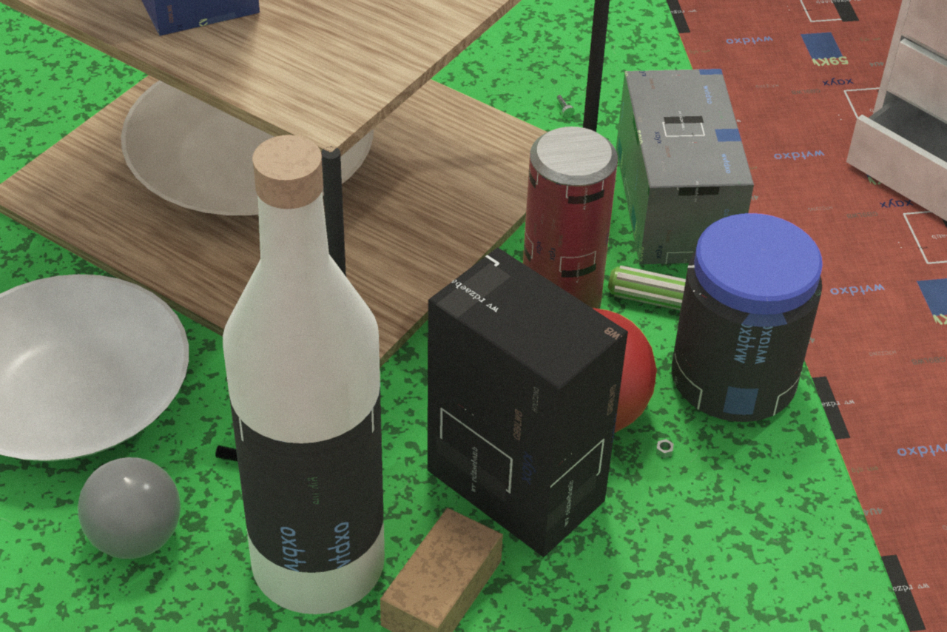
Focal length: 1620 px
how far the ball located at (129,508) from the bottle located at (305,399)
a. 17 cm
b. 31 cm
a
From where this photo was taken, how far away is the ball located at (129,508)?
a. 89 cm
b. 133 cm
a
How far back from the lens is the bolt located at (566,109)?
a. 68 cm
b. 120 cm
b
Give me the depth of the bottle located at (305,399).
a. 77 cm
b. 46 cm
a
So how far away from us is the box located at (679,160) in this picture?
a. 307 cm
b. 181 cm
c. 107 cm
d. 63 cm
c
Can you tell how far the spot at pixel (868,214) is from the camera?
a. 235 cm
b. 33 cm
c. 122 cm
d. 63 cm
a
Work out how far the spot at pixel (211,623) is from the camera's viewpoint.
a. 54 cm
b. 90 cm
b
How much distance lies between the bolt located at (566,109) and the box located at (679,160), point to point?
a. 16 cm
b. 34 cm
a
